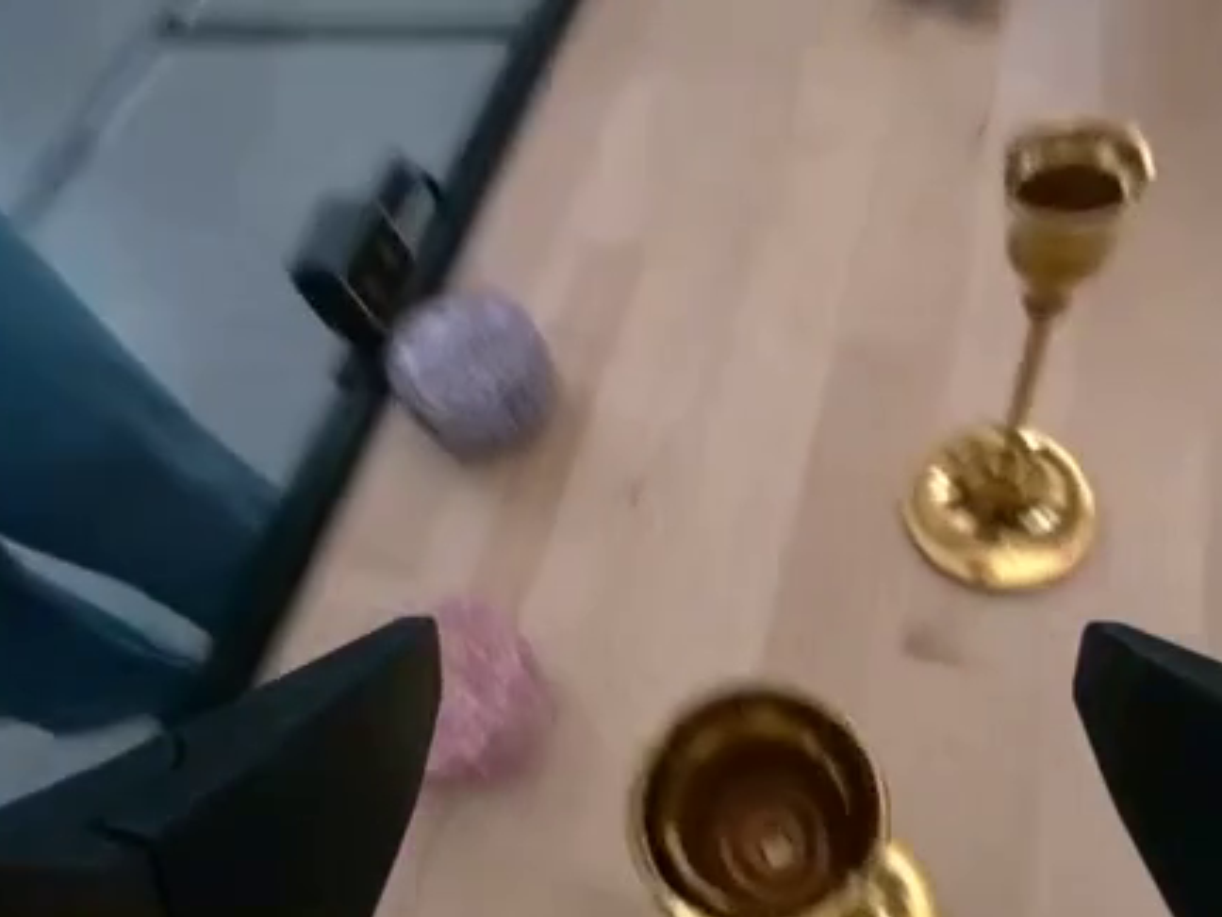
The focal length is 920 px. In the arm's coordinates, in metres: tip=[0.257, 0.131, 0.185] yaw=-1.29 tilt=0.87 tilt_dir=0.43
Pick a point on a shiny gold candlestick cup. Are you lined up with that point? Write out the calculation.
Shiny gold candlestick cup: at (773, 864)
Spot straight below the gripper: (811, 796)
Error right in the picture ≈ -0.009 m
Error up in the picture ≈ -0.012 m
Picture right, in the arm's axes = (cos(yaw), sin(yaw)) = (cos(-1.29), sin(-1.29)) = (0.277, -0.961)
Picture up, in the arm's axes = (-sin(yaw), cos(yaw)) = (0.961, 0.277)
Move = error right × picture right + error up × picture up = -0.009 × (0.277, -0.961) + (-0.012) × (0.961, 0.277) = (-0.014, 0.005) m
New position = tip + move = (0.257, 0.131) + (-0.014, 0.005) = (0.243, 0.136) m
Length of the move = √((-0.014)² + 0.005²) = 0.015 m
Lined up (within 0.02 m)? 0.015 < 0.02, so yes
